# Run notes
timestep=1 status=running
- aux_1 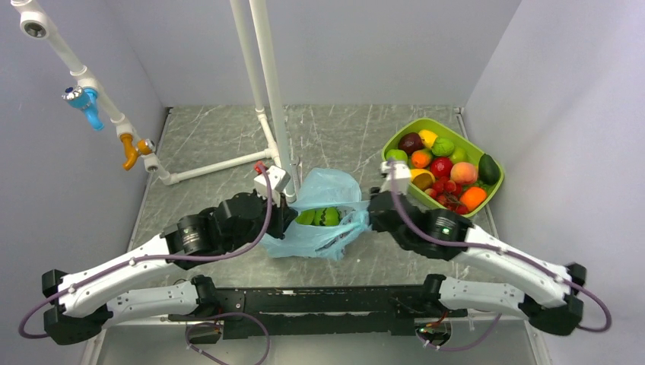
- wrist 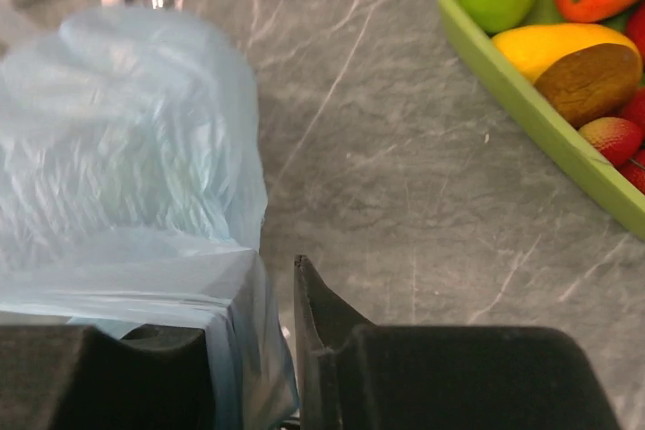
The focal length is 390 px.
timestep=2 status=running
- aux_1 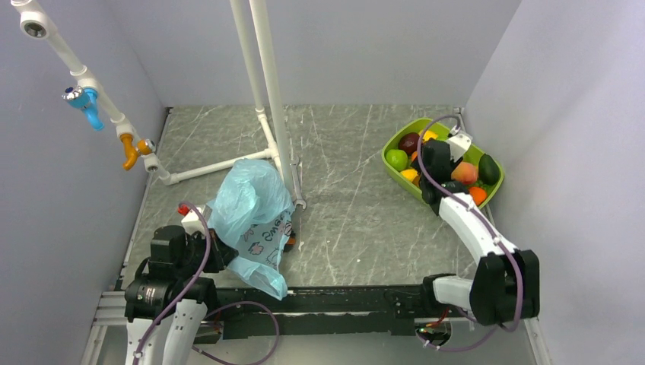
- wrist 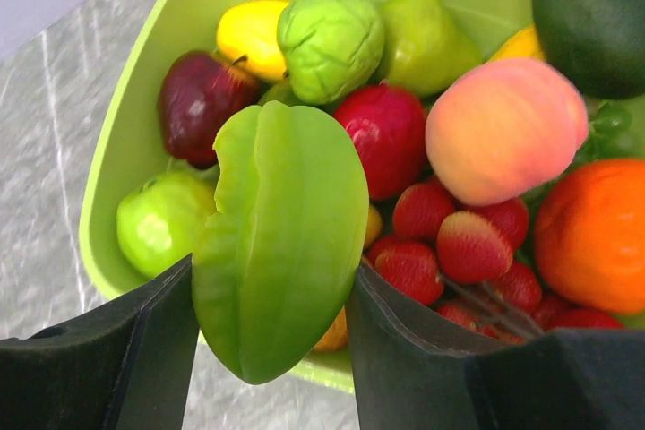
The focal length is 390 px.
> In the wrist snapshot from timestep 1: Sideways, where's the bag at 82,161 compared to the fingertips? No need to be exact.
It comes to 10 centimeters to the left.
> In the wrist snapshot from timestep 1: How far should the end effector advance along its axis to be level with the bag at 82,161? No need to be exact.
6 centimeters from the fingertips.
